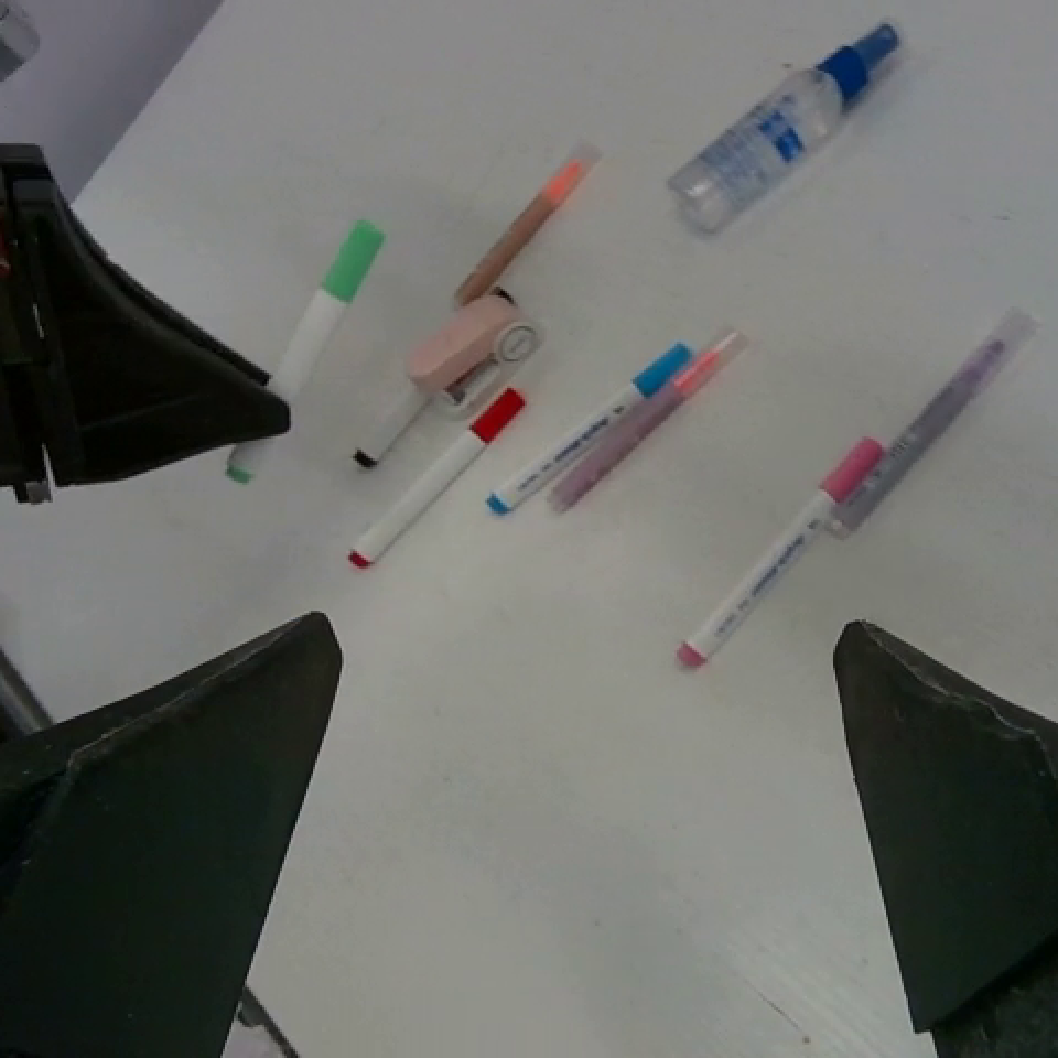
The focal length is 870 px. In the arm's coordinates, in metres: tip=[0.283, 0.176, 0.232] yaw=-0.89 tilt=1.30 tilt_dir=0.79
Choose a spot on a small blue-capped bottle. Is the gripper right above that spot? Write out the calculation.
Small blue-capped bottle: at (765, 144)
Going straight down, the gripper lands at: (806, 784)
Offset right in the picture ≈ 0.006 m, after correcting for the viewing angle (in raw pixels, the point is left of the landing spot)
Offset up in the picture ≈ 0.297 m
Picture right, in the arm's axes = (cos(yaw), sin(yaw)) = (cos(-0.89), sin(-0.89)) = (0.629, -0.777)
Picture up, in the arm's axes = (-sin(yaw), cos(yaw)) = (0.777, 0.629)
Move = offset right × picture right + offset up × picture up = 0.006 × (0.629, -0.777) + 0.297 × (0.777, 0.629) = (0.235, 0.182) m
Goal = tip + move = (0.283, 0.176) + (0.235, 0.182) = (0.518, 0.358) m
Length of the move = √(0.235² + 0.182²) = 0.297 m
Lined up (within 0.02 m)? 0.297 ≥ 0.02, so no
